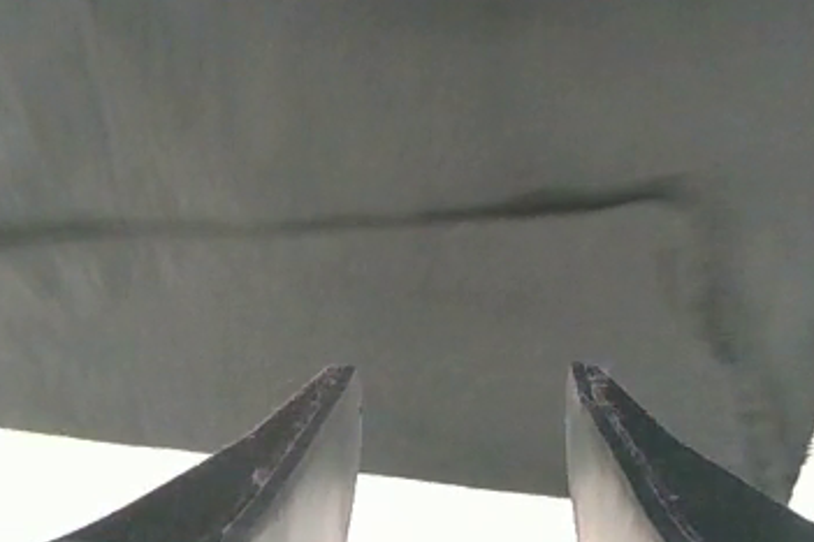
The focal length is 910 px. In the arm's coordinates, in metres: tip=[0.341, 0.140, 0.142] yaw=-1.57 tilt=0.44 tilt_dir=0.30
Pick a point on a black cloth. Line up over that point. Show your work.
Black cloth: at (193, 54)
Going straight down, the gripper lands at: (527, 151)
Error right in the picture ≈ -0.097 m
Error up in the picture ≈ 0.026 m
Picture right, in the arm's axes = (cos(yaw), sin(yaw)) = (cos(-1.57), sin(-1.57)) = (0.001, -1.000)
Picture up, in the arm's axes = (-sin(yaw), cos(yaw)) = (1.000, 0.001)
Move = error right × picture right + error up × picture up = -0.097 × (0.001, -1.000) + 0.026 × (1.000, 0.001) = (0.026, 0.097) m
Goal = tip + move = (0.341, 0.140) + (0.026, 0.097) = (0.367, 0.237) m
Length of the move = √(0.026² + 0.097²) = 0.100 m
Lined up before the move (within 0.02 m)? 0.100 ≥ 0.02, so no
